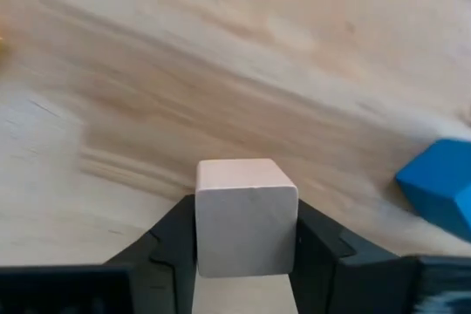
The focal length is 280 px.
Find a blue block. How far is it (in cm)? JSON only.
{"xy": [441, 180], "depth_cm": 11.4}
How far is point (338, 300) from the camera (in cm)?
6.1
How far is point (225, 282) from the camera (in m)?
0.135
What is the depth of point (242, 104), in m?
0.118
